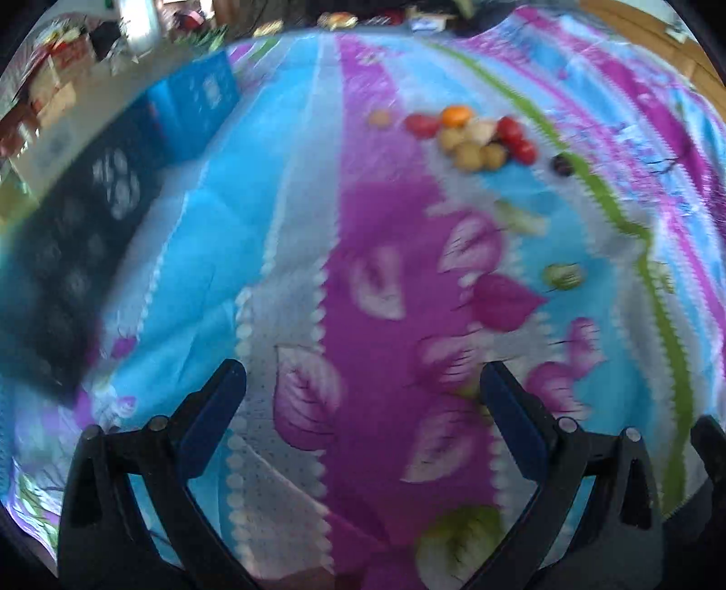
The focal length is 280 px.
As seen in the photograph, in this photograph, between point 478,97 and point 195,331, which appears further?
point 478,97

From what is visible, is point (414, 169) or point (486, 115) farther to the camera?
point (486, 115)

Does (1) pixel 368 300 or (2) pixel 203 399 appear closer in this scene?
(2) pixel 203 399

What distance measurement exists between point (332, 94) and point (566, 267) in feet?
1.016

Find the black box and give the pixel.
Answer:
[68,254]

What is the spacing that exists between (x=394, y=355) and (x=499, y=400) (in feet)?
0.165

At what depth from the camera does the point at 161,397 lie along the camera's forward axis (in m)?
0.100

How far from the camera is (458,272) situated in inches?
5.61

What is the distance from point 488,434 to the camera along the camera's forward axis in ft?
0.326

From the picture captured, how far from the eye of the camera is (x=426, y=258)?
0.146m

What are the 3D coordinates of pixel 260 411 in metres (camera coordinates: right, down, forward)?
(-0.041, 0.051, 0.104)

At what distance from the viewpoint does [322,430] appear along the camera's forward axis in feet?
0.335

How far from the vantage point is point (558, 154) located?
227 millimetres

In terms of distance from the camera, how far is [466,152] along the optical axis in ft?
0.636

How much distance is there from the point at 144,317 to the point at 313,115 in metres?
0.240

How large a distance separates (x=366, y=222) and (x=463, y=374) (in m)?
0.101

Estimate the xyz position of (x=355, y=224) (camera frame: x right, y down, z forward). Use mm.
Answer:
(-1, -38, 162)

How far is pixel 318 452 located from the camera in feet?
0.318
